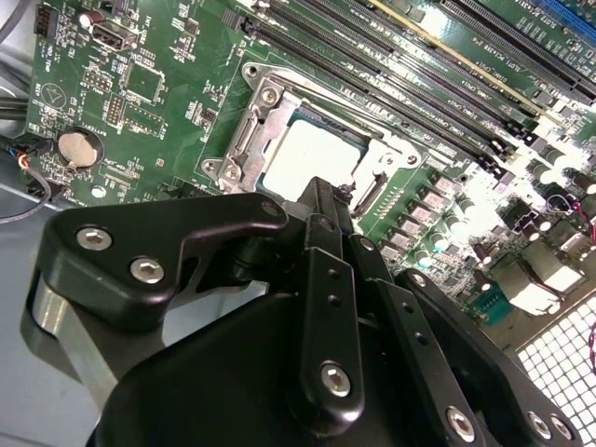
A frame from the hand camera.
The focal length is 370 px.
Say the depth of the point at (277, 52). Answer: 17.0 cm
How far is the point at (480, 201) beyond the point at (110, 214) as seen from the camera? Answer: 13.2 cm
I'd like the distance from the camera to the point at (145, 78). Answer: 17.9 cm
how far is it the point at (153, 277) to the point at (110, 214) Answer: 1.9 cm
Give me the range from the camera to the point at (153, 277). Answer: 6.9 cm
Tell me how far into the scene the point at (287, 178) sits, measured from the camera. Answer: 19.6 cm
